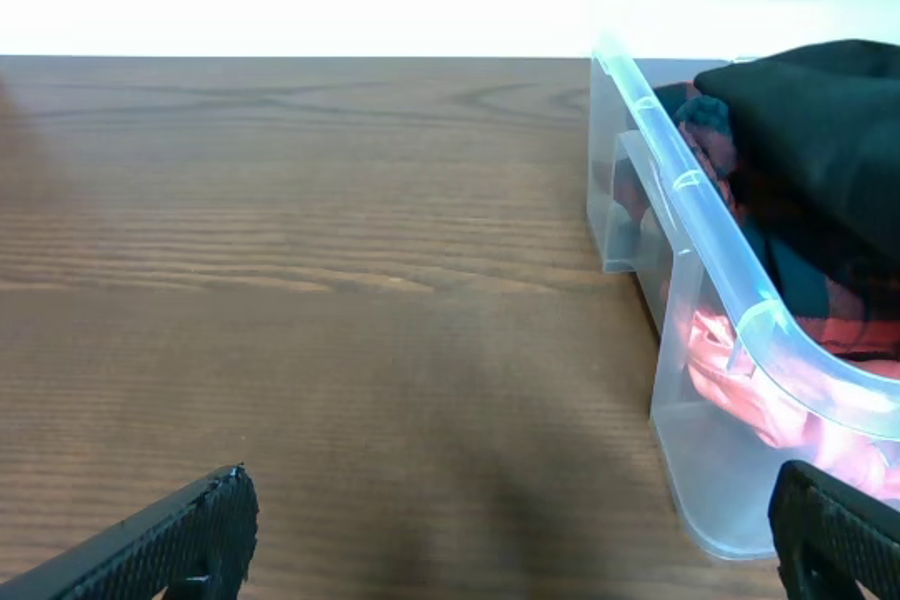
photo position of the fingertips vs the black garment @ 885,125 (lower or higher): lower
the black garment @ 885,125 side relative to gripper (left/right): right
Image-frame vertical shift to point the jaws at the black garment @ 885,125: up
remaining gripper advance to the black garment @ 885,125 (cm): 10.3
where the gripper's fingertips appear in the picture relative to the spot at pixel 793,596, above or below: above
